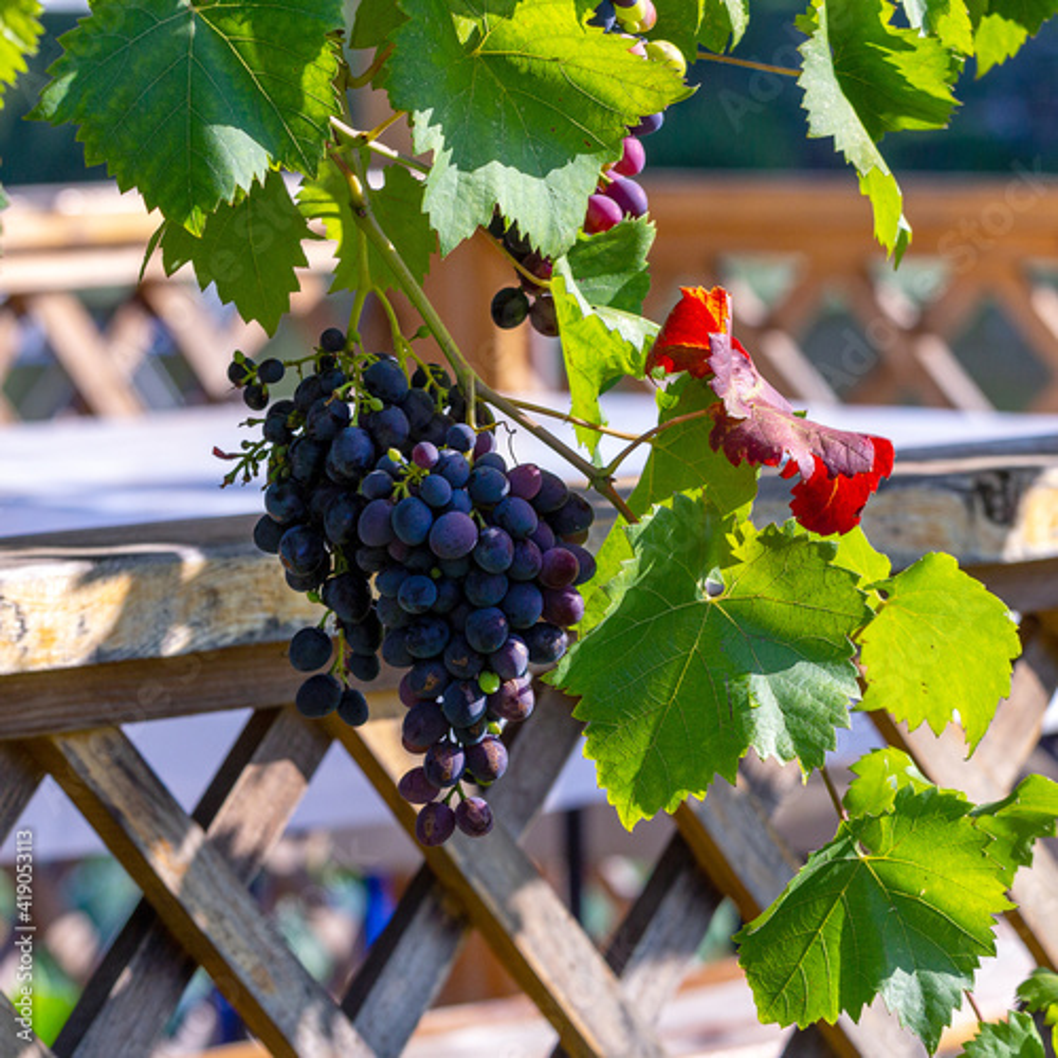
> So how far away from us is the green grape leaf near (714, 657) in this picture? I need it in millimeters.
780 mm.
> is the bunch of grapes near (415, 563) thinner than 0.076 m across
No.
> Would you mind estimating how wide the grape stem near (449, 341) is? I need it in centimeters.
0.6 cm.
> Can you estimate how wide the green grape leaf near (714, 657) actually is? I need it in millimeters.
117 mm.
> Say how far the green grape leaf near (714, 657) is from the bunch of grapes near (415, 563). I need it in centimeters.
11.6 cm.
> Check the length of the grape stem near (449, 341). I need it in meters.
0.178 m.
